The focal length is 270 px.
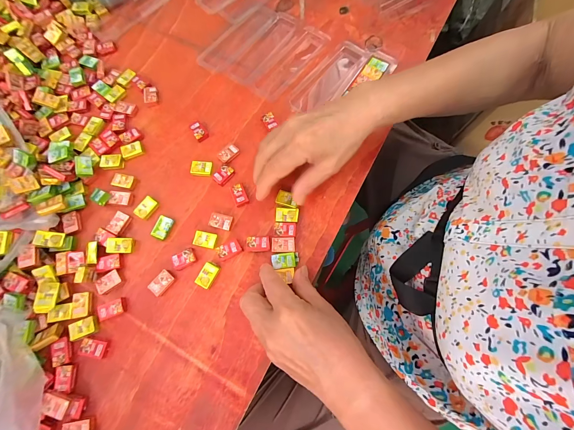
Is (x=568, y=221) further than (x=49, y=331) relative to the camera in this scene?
No

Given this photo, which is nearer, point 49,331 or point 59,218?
point 49,331

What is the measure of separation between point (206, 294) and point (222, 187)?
0.125 metres

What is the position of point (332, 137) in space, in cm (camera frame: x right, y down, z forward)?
(4.3, -7.3, 25.2)

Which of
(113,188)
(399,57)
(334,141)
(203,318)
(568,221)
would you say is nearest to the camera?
(568,221)

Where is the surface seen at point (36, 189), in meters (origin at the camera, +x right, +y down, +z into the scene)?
(-0.283, -0.029, 0.302)

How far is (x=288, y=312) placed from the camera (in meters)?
0.215

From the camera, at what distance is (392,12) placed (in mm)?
397

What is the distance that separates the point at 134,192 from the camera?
0.328 metres

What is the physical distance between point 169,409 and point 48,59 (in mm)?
483

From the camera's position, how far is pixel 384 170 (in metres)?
0.454

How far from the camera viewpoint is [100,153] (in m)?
0.338

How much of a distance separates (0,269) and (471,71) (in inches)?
20.19

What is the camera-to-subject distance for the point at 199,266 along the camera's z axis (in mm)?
303

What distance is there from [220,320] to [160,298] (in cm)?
7.2

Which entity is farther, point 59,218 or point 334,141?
point 59,218

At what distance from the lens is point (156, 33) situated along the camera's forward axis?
1.317ft

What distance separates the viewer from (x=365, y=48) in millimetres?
382

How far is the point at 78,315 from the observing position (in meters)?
0.281

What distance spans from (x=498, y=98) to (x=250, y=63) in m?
0.307

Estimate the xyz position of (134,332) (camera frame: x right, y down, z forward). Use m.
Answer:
(-0.162, 0.124, 0.284)

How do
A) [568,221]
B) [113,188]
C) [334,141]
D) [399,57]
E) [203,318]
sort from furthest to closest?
[399,57]
[113,188]
[203,318]
[334,141]
[568,221]

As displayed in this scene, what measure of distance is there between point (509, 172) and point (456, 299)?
0.111 m
